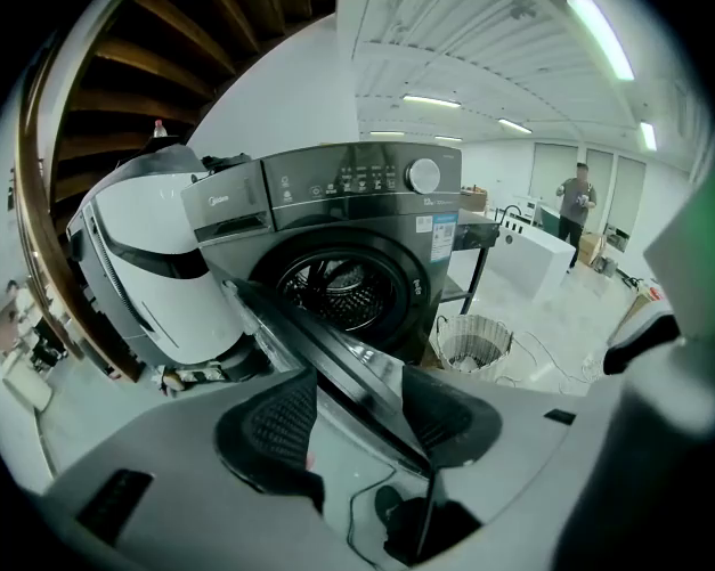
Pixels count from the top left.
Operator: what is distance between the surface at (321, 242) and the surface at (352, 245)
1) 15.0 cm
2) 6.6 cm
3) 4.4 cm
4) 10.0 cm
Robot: 2)
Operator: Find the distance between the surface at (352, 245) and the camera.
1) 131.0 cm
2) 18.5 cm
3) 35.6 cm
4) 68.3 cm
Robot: 3)
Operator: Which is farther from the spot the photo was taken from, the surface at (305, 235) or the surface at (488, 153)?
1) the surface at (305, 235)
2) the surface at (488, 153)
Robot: 2)
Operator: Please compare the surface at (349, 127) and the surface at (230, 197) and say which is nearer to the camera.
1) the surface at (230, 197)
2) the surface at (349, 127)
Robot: 1)
